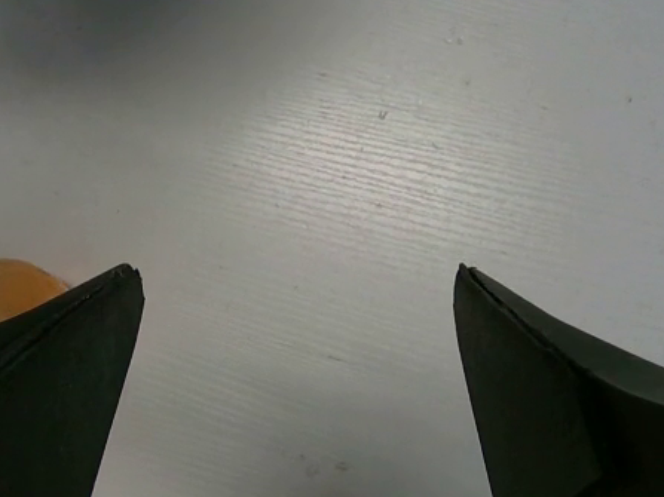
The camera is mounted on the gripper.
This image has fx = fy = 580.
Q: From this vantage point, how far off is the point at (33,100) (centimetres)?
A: 31.8 centimetres
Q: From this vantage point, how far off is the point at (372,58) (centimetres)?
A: 30.4 centimetres
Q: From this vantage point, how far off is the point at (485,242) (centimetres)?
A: 29.4 centimetres
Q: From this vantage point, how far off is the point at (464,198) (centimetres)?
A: 29.6 centimetres
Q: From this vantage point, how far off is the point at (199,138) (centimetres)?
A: 30.9 centimetres
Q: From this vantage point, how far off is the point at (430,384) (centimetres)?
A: 29.1 centimetres
